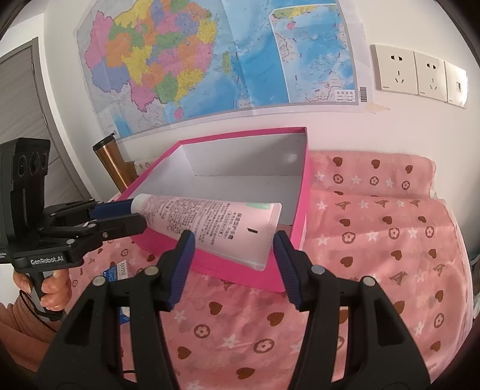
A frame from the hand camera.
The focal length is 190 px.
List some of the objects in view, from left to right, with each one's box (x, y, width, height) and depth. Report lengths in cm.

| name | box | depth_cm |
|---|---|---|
| brown tumbler | [93, 133, 45, 60] | 52.8 |
| blue white packet | [103, 260, 27, 65] | 24.6 |
| pink open box | [118, 127, 192, 165] | 37.0 |

